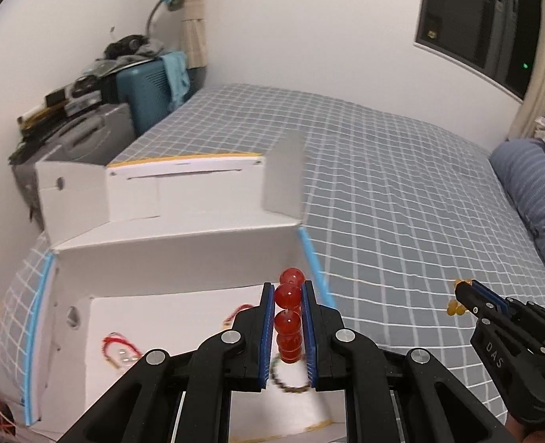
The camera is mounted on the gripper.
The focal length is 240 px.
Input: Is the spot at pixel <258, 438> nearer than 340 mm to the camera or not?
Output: Yes
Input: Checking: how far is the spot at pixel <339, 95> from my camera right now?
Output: 100.3 cm or so.
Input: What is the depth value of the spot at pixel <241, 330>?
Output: Roughly 8.4 cm from the viewpoint.
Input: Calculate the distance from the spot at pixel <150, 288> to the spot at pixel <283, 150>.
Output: I'd say 28.5 cm.
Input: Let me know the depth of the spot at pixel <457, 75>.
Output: The camera is 74.4 cm from the spot at pixel <457, 75>.
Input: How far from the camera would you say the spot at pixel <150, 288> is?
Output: Approximately 31.0 cm.
